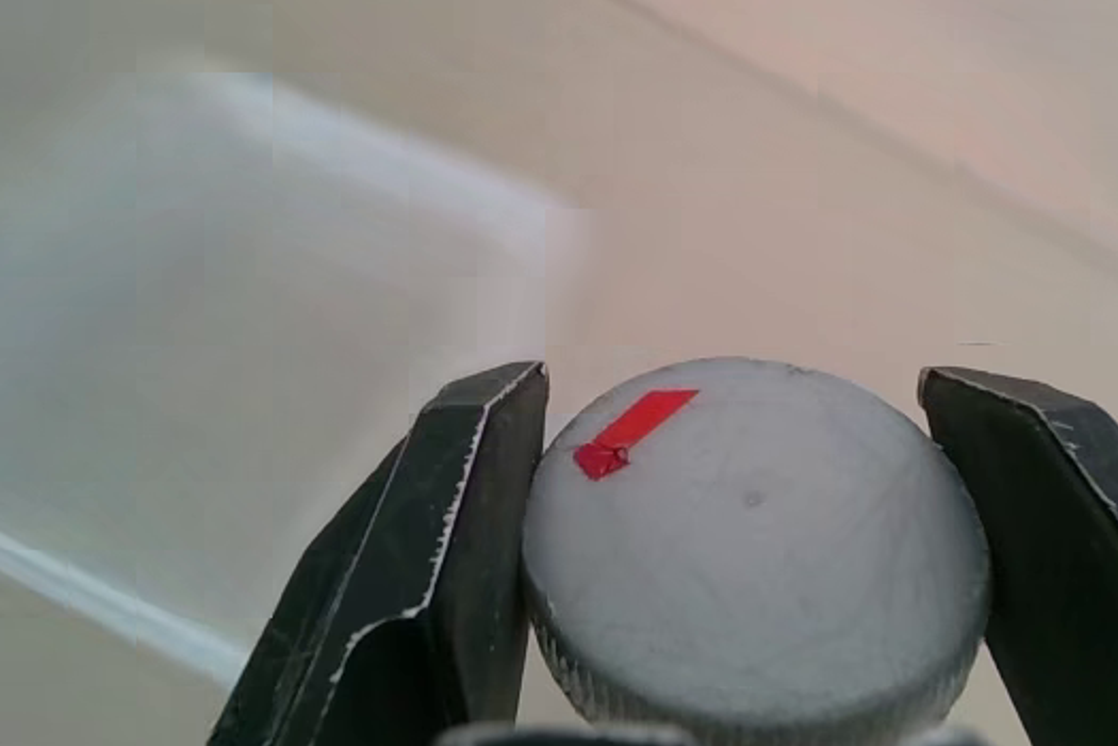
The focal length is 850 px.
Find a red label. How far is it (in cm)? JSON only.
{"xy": [603, 455], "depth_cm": 8.7}
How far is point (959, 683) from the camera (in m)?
0.074
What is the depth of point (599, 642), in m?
0.072
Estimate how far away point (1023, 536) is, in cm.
7.6
